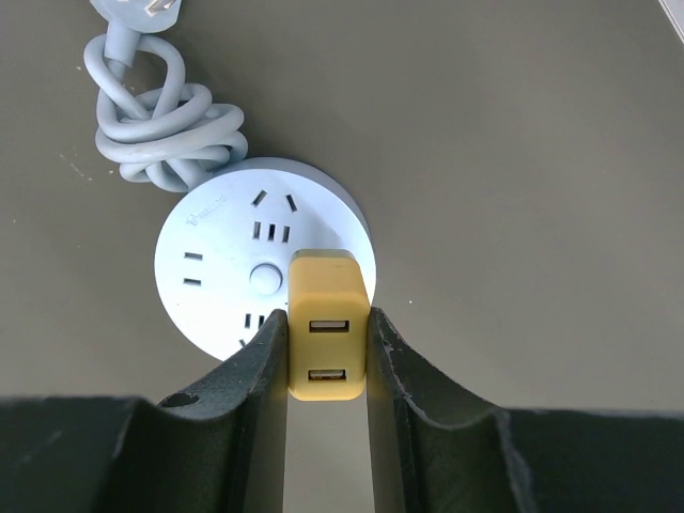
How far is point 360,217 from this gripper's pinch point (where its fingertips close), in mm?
62

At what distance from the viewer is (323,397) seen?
0.129m

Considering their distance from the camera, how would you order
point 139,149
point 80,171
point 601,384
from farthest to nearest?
1. point 601,384
2. point 80,171
3. point 139,149

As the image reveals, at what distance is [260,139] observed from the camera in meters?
0.199

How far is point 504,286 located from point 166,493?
0.206 m

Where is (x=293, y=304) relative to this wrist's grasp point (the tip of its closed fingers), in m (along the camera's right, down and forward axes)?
(-0.011, -0.007, -0.021)

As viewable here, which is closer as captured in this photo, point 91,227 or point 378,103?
point 378,103

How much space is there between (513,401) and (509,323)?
5.1cm

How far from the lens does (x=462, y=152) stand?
19.9 cm

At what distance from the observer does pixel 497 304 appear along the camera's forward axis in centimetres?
22.3

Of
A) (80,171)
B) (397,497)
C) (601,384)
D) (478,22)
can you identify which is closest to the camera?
(397,497)

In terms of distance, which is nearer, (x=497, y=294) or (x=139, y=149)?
(x=139, y=149)

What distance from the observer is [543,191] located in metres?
0.204

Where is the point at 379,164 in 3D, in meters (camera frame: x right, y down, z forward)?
(0.018, -0.046, 0.201)

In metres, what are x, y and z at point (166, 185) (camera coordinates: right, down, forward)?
(-0.078, -0.033, 0.184)

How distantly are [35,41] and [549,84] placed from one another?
234mm

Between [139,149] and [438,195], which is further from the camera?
[438,195]

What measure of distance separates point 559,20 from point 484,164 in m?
0.067

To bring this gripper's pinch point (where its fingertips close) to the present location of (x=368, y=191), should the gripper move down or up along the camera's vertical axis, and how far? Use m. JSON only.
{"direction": "up", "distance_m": 0.054}

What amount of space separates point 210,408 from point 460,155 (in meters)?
0.170

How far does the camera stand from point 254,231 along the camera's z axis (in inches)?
7.08

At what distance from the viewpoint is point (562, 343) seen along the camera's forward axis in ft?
0.752

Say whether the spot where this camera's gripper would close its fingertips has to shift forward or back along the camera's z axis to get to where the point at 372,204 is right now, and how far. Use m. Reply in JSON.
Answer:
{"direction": "forward", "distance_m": 0.059}

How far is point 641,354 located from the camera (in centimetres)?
23.0

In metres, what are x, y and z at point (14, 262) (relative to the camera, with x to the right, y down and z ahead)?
(-0.176, 0.001, 0.223)

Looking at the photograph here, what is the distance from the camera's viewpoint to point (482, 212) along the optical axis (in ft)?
0.681

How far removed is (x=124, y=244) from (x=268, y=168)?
0.099 metres
